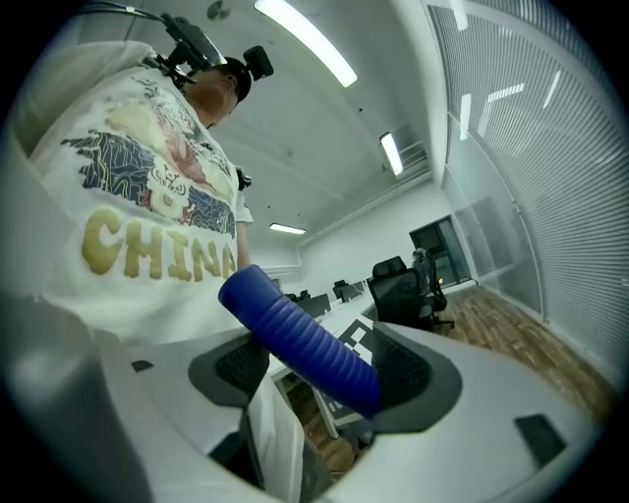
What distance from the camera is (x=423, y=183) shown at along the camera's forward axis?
11.733 feet

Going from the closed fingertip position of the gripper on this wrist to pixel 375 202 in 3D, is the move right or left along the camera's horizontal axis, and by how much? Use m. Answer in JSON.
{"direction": "right", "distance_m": 1.801}

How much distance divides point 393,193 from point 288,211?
325.8 centimetres

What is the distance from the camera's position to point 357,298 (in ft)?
8.358

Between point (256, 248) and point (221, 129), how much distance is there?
3.780m

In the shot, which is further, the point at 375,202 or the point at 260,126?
the point at 375,202

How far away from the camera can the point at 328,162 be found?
128.26 inches

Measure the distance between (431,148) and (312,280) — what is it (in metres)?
5.669

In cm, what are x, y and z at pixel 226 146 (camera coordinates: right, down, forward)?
(-165.7, -188.8, 211.6)

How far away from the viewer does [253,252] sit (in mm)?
4849

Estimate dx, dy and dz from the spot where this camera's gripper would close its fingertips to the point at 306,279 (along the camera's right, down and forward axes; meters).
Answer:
(-0.481, 1.178, 6.080)

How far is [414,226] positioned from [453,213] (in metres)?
1.151

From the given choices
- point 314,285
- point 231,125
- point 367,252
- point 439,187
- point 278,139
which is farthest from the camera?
point 314,285

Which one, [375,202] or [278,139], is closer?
[278,139]

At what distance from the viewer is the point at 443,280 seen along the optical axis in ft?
11.620

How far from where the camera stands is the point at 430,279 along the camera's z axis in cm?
185.3

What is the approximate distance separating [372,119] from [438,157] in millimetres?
1570

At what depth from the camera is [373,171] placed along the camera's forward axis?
3.832m

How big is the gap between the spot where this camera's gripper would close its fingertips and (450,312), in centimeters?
336.1

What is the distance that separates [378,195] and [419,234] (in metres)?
1.701

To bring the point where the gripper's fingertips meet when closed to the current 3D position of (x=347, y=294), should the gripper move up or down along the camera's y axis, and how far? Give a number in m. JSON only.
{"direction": "down", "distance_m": 0.729}

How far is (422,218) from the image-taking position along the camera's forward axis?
3.705 metres

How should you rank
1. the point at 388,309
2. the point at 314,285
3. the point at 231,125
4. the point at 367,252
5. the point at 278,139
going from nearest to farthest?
the point at 388,309 < the point at 231,125 < the point at 278,139 < the point at 367,252 < the point at 314,285

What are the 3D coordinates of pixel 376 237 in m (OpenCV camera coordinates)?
(1.880, -0.422, 4.506)

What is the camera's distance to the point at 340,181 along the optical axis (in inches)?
155.35

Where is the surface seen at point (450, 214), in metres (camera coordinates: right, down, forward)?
(3.674, -0.994, 3.224)

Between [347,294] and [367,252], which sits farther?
[367,252]
